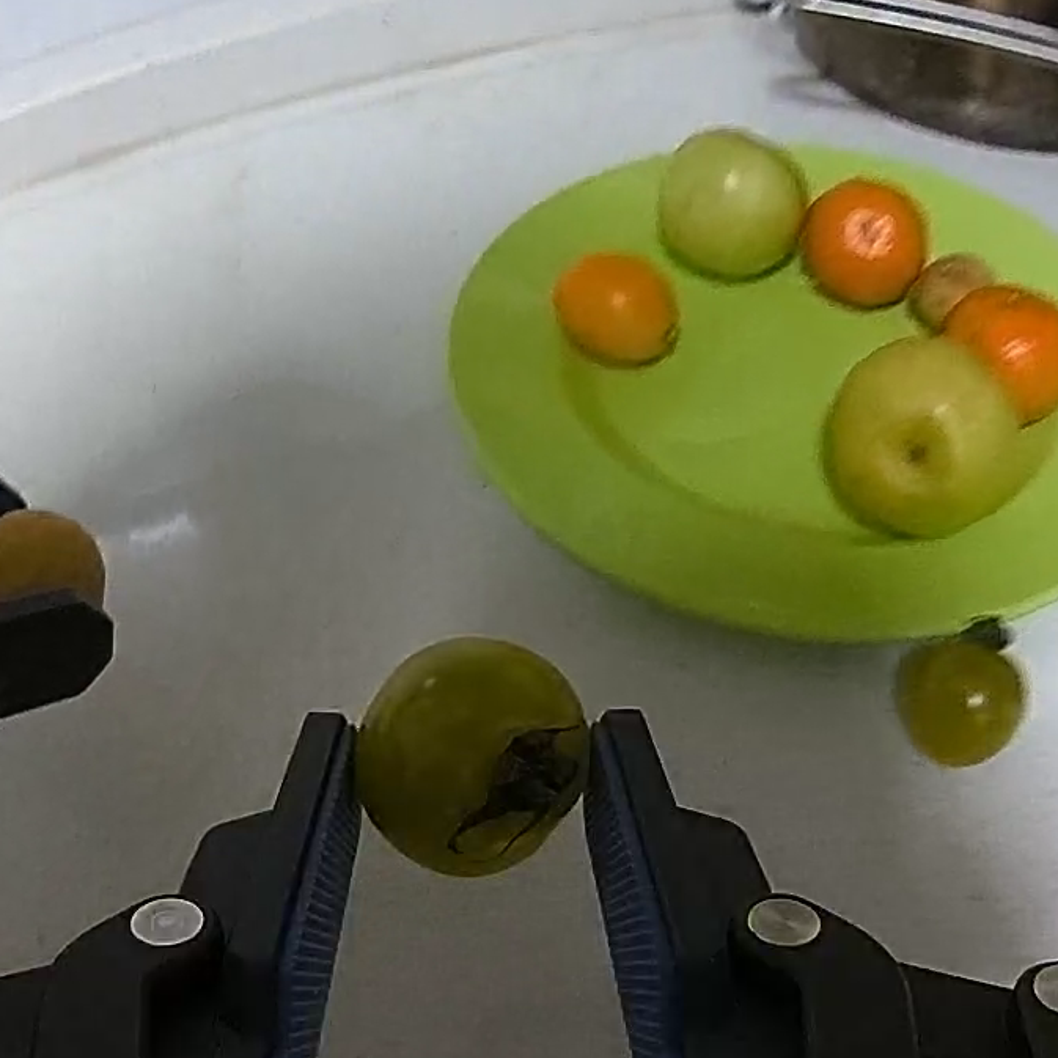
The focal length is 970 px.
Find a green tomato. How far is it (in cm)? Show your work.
Location: (472, 767)
Endpoints: (392, 848), (549, 662)
Size in pixels = √((549 - 392)² + (848 - 662)²) = 243 px
Real size ≈ 2.9 cm
Depth = focal length × real size / size in pixels = 970 × 2.9 / 243 = 11.6 cm
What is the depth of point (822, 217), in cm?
28.8
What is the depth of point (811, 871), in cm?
18.5
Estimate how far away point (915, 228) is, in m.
0.277
